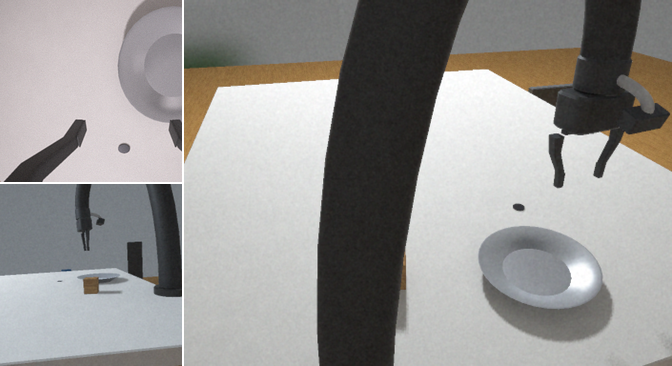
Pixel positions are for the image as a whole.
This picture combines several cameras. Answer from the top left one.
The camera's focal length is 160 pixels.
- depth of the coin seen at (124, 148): 11.0 in.
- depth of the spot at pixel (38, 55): 10.2 in.
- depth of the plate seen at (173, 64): 8.3 in.
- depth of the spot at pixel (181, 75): 8.4 in.
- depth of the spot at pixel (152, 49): 8.3 in.
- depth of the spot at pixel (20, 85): 11.3 in.
